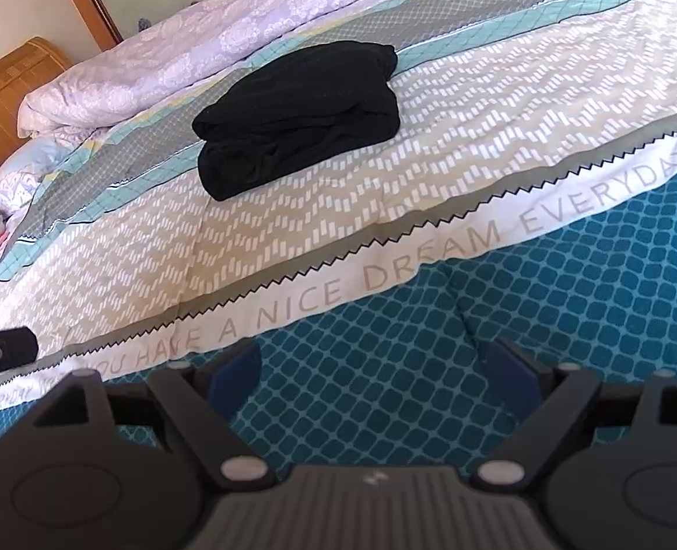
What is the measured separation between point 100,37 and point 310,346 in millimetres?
2527

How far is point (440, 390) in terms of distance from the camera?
0.199 meters

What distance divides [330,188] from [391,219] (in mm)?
80

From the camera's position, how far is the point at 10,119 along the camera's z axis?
121.3 cm

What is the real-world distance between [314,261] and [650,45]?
15.67 inches

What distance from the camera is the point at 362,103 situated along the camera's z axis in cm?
38.2

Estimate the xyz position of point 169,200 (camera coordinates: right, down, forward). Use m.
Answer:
(-0.209, -0.089, 0.507)

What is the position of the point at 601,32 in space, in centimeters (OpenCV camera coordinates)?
(29.5, -27.1, 37.4)

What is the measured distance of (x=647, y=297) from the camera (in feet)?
0.590

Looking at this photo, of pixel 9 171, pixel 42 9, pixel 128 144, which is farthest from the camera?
pixel 42 9

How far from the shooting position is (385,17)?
2.142ft

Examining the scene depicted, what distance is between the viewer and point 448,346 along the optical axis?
0.213 meters

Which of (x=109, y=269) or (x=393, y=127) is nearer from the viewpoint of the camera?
(x=393, y=127)

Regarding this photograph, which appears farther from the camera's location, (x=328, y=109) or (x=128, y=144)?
(x=128, y=144)

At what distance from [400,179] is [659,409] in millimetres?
287

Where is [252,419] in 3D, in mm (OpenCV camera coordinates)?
(-49, 80, 232)

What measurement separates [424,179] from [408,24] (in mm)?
411

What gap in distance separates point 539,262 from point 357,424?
0.431ft

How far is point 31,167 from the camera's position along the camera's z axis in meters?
0.940

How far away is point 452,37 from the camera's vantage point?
50.5 cm

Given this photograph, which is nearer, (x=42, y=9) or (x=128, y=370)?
(x=128, y=370)

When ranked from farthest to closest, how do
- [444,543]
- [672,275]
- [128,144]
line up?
[128,144] > [672,275] > [444,543]

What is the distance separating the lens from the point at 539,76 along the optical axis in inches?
14.35
